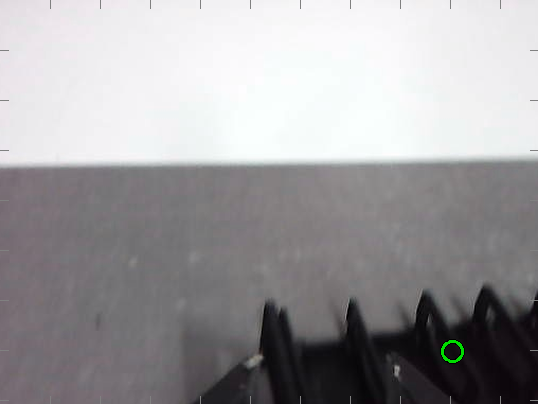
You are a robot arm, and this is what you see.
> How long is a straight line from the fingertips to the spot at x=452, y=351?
12.1 in
